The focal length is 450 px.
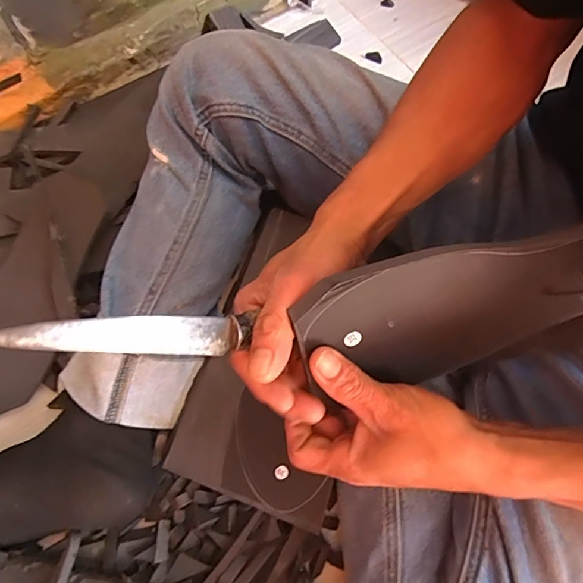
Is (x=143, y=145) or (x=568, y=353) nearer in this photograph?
(x=568, y=353)

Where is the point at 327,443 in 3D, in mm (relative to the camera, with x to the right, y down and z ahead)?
(22, 93, 280)

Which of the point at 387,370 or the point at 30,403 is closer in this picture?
the point at 387,370

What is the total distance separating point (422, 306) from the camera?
0.859 ft

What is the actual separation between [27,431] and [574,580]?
479 millimetres

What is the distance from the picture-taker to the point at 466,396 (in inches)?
14.54

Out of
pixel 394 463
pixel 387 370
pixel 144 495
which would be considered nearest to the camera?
pixel 394 463

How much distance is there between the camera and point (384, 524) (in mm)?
331

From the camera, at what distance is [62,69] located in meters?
0.59

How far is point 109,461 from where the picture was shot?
1.303ft

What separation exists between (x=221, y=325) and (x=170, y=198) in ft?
0.68

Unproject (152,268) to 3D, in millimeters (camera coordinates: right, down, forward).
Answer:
(-124, -21, 412)

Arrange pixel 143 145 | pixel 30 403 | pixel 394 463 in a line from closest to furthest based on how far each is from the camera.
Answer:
pixel 394 463
pixel 30 403
pixel 143 145

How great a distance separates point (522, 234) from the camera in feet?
1.18

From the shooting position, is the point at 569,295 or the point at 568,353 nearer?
the point at 569,295

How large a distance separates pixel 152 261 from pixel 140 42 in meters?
0.37

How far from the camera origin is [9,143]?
0.56 meters

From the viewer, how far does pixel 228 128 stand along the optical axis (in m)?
0.39

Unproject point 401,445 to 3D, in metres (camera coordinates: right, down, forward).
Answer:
(0.062, 0.086, 0.252)

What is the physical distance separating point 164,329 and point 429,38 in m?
0.62

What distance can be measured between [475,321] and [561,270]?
60mm

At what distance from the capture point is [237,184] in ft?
1.41

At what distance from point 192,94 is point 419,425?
0.33m
